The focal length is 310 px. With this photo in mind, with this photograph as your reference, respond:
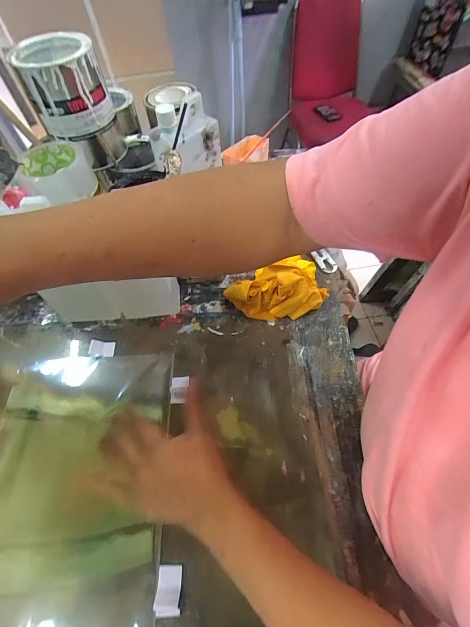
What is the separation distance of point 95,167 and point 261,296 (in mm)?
328

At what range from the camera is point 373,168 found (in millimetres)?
236

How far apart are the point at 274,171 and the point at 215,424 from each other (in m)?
0.451

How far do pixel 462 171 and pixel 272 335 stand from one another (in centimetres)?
33.9

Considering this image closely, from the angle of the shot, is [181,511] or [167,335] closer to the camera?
[181,511]

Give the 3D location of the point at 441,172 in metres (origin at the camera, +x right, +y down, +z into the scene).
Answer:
(0.140, -0.095, 0.215)

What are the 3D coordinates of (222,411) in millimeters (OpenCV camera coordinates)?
(-23, 182, 568)

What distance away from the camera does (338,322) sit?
51.6 cm

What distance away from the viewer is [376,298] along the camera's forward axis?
1531mm

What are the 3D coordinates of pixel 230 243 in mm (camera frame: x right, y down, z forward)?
(-3, -55, 249)

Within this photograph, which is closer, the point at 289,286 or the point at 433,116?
the point at 433,116

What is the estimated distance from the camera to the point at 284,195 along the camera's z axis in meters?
0.259

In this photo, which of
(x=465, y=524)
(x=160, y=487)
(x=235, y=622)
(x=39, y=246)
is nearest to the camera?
(x=39, y=246)

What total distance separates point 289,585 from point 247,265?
28.4 centimetres

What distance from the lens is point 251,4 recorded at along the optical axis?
1620 millimetres

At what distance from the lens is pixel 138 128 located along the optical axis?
0.677 m

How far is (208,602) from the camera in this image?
33.0cm

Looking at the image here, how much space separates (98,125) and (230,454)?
56.8cm

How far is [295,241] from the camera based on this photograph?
0.912 ft

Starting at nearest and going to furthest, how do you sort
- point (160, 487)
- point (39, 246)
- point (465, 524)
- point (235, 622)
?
point (39, 246) → point (465, 524) → point (160, 487) → point (235, 622)

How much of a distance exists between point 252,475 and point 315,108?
1.863 meters

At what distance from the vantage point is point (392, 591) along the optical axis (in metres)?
0.323

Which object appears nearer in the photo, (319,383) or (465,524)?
(465,524)
